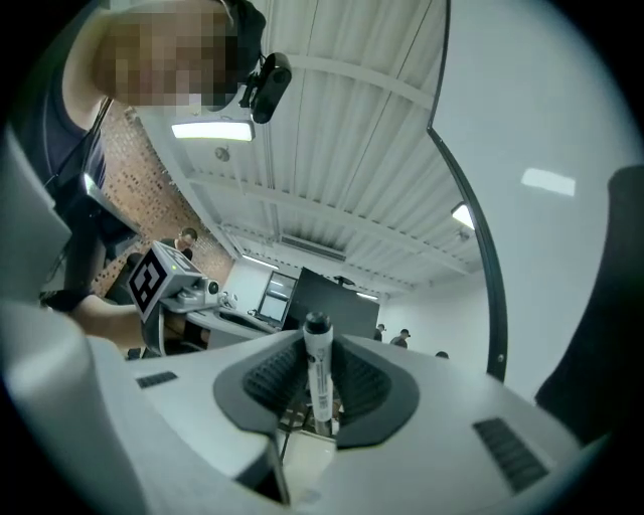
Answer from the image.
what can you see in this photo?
a marker in a gripper, a cube with a printed tag, a person in a cap, a whiteboard-like panel, ceiling lights and a few people in the background.
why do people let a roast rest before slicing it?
resting lets the juices settle back into the meat so it stays moist when cut.
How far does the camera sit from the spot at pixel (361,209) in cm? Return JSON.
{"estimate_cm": 219}
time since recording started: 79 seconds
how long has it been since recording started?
79 seconds
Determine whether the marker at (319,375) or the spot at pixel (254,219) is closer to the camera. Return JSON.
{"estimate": "marker at (319,375)"}
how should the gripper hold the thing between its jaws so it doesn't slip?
firmly around the middle, kept upright
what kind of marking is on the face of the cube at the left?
a black and white square tag pattern
